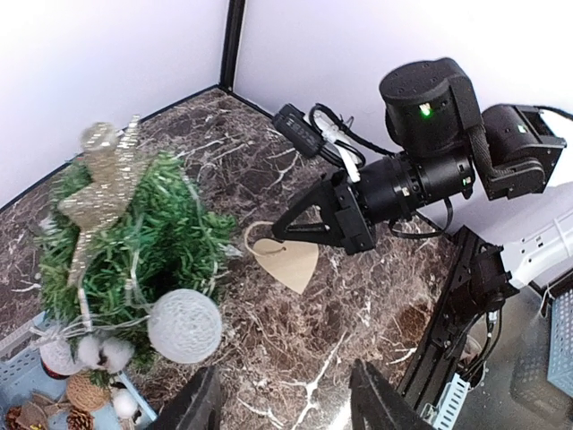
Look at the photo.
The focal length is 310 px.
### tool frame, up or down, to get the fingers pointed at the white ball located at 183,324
down

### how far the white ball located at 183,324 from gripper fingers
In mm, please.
100

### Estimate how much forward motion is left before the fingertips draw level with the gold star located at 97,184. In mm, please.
66

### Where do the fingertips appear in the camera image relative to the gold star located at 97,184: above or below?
below

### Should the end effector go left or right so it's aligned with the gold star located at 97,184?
left

